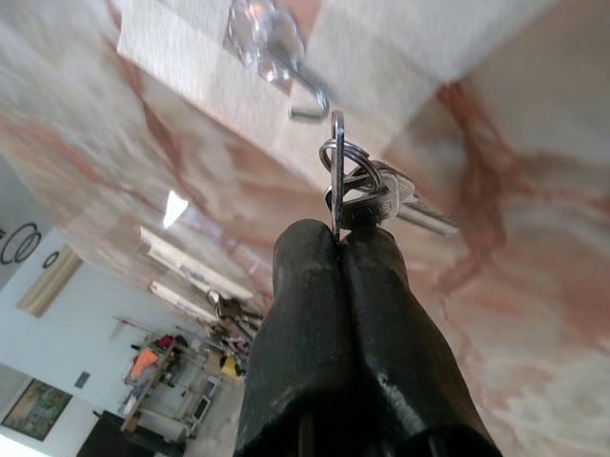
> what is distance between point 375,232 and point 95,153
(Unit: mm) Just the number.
223
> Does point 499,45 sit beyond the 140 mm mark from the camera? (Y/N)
N.
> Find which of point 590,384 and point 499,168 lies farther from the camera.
point 590,384
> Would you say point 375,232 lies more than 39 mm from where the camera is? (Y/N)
Y.
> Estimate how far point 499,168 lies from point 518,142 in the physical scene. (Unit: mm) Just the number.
10
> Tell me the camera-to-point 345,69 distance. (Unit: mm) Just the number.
96
